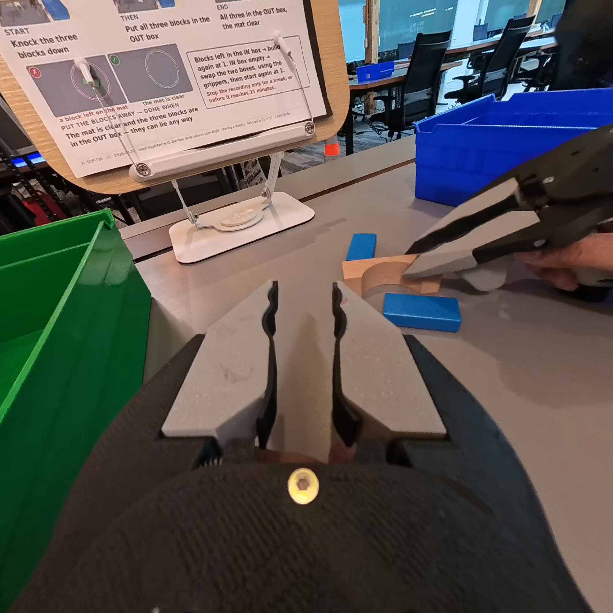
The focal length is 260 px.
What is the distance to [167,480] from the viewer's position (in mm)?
54

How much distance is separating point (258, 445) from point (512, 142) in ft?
1.281

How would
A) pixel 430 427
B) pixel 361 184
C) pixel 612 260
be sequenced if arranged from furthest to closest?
pixel 361 184 > pixel 612 260 > pixel 430 427

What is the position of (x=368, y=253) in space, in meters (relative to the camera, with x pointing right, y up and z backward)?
(0.071, 0.059, -0.291)

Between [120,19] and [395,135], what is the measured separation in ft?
11.898

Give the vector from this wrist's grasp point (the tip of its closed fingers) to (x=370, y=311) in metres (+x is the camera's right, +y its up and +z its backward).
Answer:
(0.027, -0.017, 0.046)

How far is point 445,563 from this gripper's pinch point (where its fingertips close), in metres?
0.127

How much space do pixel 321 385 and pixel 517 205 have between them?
0.207m

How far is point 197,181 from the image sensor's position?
1.327m

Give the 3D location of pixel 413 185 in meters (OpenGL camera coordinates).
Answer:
(0.190, 0.214, -0.456)

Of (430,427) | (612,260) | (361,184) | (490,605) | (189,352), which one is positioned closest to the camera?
(490,605)

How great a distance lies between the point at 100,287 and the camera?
0.624 ft

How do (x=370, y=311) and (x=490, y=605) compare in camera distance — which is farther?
(x=370, y=311)

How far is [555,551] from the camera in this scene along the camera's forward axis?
4.5 centimetres

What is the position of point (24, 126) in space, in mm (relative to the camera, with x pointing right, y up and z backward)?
(-250, 159, -228)

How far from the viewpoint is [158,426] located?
0.064 metres

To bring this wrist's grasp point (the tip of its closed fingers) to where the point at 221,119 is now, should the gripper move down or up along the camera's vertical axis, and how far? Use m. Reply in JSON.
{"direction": "up", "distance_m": 0.189}

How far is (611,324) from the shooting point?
0.657 feet

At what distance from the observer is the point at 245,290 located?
30.0 cm

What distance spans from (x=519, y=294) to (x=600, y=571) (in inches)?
7.49

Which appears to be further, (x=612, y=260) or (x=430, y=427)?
(x=612, y=260)

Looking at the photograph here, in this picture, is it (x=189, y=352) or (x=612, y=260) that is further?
(x=612, y=260)

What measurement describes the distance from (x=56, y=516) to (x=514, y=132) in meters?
0.456

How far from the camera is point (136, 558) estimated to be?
0.135 ft

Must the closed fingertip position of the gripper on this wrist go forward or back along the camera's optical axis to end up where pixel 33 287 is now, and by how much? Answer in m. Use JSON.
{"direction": "forward", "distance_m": 0.111}

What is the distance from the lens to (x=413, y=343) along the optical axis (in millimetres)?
91

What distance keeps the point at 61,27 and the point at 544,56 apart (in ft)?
16.857
